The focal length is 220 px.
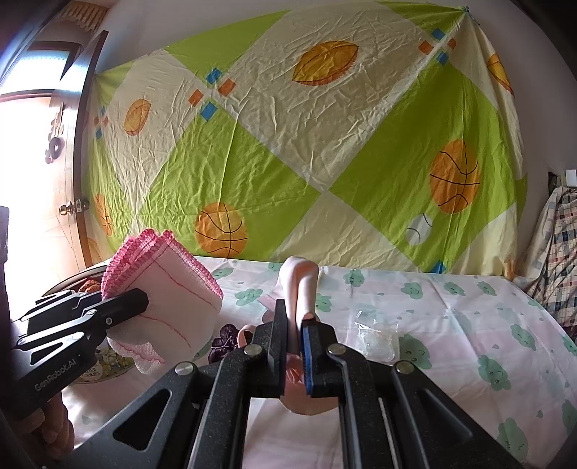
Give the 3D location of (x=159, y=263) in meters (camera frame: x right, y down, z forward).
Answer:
(-0.105, 0.012, 0.155)

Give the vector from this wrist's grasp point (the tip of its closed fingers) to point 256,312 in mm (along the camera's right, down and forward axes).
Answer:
(-54, 62, 199)

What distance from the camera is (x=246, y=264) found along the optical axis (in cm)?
52.0

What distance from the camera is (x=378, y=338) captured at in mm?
244

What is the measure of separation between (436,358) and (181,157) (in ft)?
2.09

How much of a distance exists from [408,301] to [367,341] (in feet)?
0.45

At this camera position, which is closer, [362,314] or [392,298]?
[362,314]

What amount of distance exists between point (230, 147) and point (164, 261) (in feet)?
1.20

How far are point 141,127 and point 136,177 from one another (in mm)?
157

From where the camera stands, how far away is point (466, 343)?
203 millimetres

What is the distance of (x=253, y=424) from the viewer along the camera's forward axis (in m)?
0.14

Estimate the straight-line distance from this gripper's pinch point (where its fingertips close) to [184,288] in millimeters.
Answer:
97

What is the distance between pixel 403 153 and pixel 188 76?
0.56 metres

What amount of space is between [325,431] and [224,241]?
18.42 inches

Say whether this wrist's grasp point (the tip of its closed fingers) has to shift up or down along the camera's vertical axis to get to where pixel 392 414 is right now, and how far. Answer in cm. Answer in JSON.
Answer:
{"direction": "down", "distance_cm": 2.0}

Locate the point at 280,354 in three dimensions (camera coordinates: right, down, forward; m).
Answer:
(-0.004, 0.040, 0.078)

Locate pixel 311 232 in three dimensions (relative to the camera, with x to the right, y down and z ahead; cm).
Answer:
(4.3, -3.4, 48.4)

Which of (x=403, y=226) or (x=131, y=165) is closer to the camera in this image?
(x=403, y=226)

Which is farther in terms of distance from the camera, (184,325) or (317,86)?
(317,86)

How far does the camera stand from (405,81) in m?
0.31

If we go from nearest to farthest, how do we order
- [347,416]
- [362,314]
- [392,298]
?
[347,416] → [362,314] → [392,298]

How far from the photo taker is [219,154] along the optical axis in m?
0.45

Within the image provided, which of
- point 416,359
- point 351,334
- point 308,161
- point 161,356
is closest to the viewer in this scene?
point 161,356

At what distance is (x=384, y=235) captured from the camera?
1.469 feet

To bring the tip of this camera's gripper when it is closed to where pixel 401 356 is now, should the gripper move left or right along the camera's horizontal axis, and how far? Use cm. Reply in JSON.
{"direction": "right", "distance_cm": 12.9}

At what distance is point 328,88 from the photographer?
14.11 inches

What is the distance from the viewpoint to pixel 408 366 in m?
0.07
